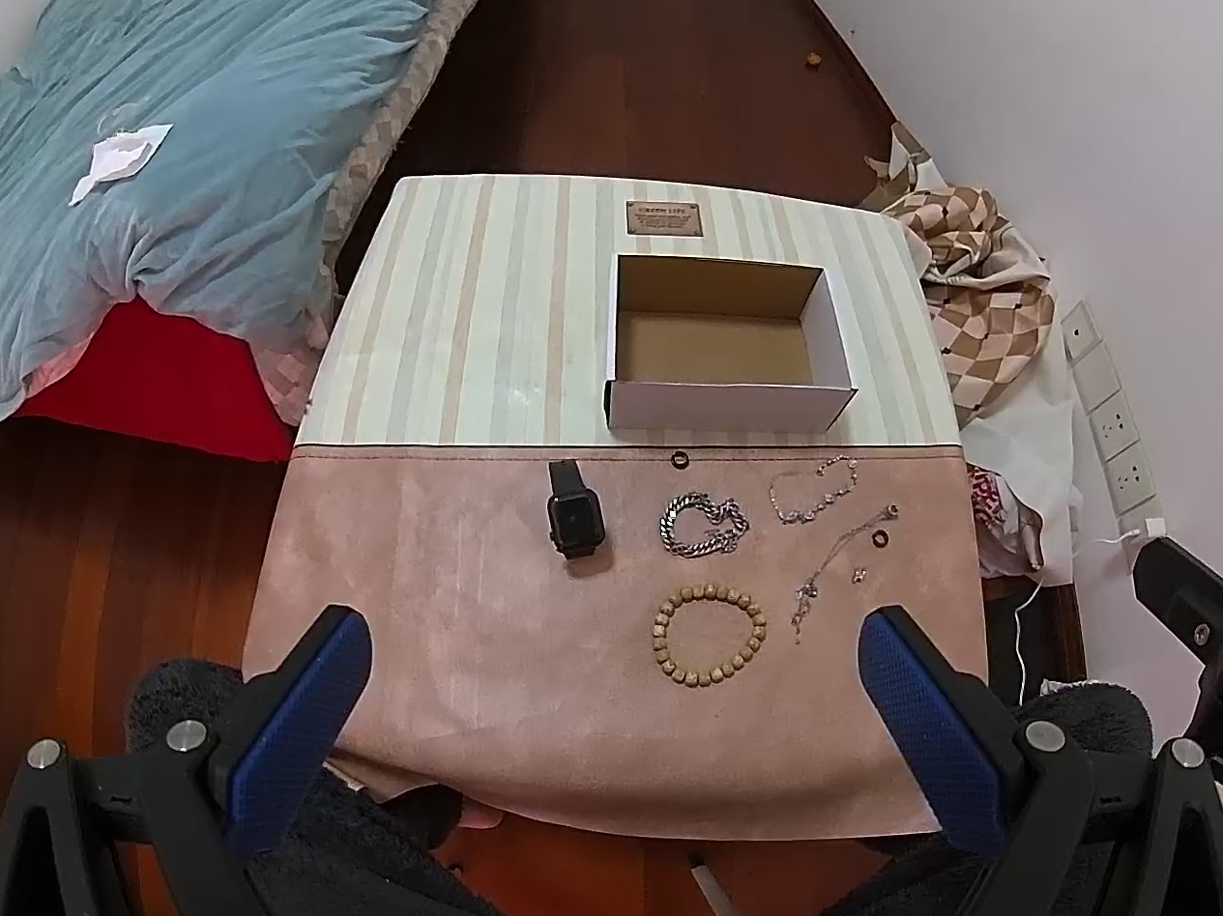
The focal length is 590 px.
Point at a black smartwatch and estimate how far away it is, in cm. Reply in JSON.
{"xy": [577, 529], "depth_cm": 38.1}
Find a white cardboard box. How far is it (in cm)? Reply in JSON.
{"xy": [712, 345], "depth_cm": 49.9}
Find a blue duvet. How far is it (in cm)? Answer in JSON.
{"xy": [260, 22], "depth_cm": 58.9}
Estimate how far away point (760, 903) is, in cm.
62.8
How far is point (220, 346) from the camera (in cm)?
52.4
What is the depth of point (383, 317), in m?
0.51
